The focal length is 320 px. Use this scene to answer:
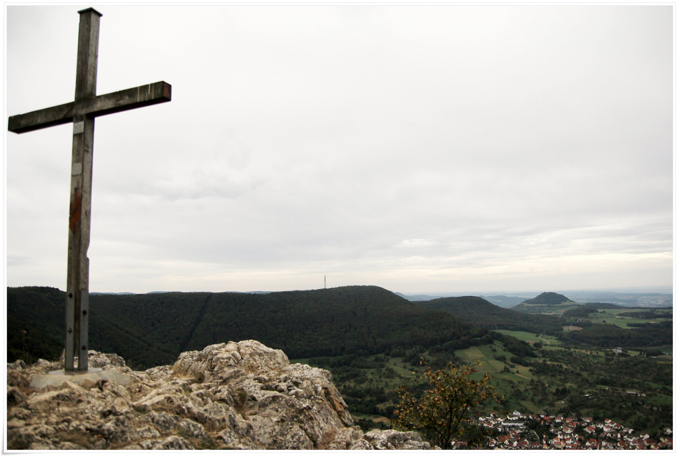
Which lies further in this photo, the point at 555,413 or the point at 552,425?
the point at 555,413

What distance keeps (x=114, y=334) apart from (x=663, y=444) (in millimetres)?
65767

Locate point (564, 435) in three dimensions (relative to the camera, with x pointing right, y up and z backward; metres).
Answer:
(24.64, -22.69, -35.62)

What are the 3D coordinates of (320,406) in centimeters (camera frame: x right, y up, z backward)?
(-42, -387, -709)

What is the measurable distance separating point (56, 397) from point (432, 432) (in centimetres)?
1236

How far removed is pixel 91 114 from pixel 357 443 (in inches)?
308

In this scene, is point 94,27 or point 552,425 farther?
point 552,425

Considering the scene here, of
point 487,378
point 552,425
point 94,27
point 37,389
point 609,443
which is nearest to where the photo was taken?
point 37,389

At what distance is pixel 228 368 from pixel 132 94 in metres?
6.34

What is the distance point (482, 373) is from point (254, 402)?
87068 millimetres

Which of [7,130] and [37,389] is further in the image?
[7,130]

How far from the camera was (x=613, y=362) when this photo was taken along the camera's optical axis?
7950 cm

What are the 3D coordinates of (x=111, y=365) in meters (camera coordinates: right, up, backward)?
(-5.60, -3.36, -7.95)

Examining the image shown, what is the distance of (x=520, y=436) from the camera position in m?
33.2

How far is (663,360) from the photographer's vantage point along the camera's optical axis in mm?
63875

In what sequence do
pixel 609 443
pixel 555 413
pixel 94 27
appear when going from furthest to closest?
pixel 555 413
pixel 609 443
pixel 94 27

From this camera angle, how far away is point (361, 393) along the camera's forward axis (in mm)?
60344

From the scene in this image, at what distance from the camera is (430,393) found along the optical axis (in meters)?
13.4

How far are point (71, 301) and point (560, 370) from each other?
10054 cm

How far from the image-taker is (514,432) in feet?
115

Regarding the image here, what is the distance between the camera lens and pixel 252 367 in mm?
8500

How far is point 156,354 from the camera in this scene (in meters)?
49.6

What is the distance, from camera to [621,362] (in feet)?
254
